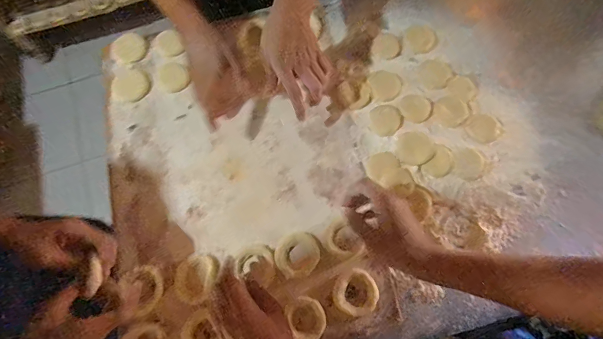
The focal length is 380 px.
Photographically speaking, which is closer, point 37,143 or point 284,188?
point 284,188

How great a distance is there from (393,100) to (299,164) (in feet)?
0.640

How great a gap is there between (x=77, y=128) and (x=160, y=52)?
1.564m

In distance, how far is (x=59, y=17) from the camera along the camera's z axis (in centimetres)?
159.0

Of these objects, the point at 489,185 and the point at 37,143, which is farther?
the point at 37,143

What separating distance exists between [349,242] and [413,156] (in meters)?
0.175

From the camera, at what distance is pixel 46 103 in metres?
1.866

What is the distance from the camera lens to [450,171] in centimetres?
61.5

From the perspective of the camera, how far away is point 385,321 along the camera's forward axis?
21.98 inches

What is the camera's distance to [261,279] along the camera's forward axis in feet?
1.884

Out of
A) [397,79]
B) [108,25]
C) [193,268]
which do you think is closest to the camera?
[193,268]

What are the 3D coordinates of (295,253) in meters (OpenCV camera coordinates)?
(-0.009, 0.130, 0.586)

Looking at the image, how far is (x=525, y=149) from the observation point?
0.630m

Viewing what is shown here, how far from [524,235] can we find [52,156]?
200.4cm

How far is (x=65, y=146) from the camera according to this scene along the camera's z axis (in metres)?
1.906

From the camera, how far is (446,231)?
0.605m

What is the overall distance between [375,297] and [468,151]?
277 millimetres

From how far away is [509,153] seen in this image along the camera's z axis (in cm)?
62.4

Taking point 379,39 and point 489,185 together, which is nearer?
point 489,185

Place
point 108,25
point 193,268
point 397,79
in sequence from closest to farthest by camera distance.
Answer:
1. point 193,268
2. point 397,79
3. point 108,25

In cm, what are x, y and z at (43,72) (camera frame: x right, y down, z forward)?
(-129.0, -48.5, 189.7)

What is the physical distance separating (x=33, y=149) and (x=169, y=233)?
1.555 m

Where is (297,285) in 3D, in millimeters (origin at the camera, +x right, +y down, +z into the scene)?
(-6, 175, 573)
